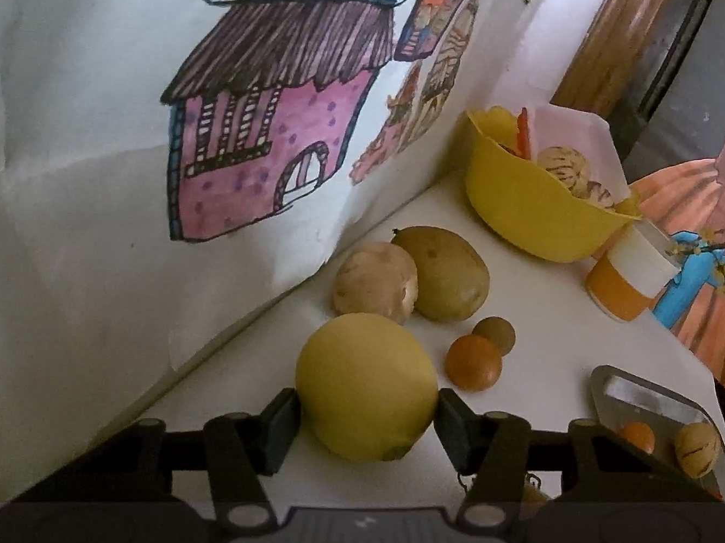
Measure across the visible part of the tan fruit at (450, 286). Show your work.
Real size ~ 6.0 cm
Edge pixels: (429, 226), (462, 320)
Size in the image = sqrt((462 - 429)**2 + (320 - 226)**2) = 100 px
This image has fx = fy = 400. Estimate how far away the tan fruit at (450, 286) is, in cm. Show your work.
Depth = focal length * real size / size in the image = 400 * 6.0 / 100 = 24.0 cm
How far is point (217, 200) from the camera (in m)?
0.10
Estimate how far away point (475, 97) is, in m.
0.37
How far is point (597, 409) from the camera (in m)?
0.24
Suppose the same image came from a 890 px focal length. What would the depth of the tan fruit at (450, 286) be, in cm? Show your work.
Depth = focal length * real size / size in the image = 890 * 6.0 / 100 = 53.4 cm
